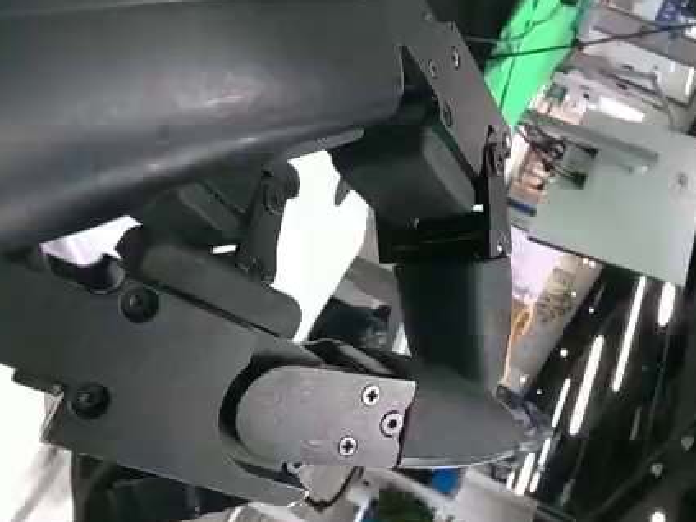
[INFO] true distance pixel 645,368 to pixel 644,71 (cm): 234.6
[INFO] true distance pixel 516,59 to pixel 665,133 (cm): 78.7
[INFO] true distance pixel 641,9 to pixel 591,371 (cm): 395.9
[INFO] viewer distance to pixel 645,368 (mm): 4697
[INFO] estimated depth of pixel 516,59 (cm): 87.3
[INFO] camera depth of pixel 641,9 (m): 6.522
